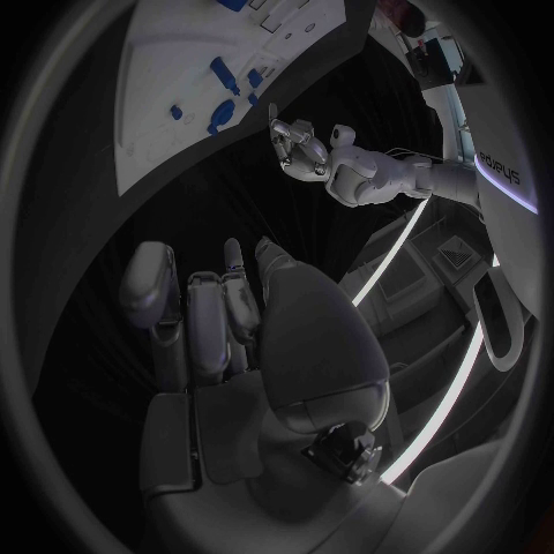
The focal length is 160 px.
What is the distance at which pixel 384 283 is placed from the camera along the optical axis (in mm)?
2072

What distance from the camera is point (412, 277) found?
1814mm

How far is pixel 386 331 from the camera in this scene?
1.918m
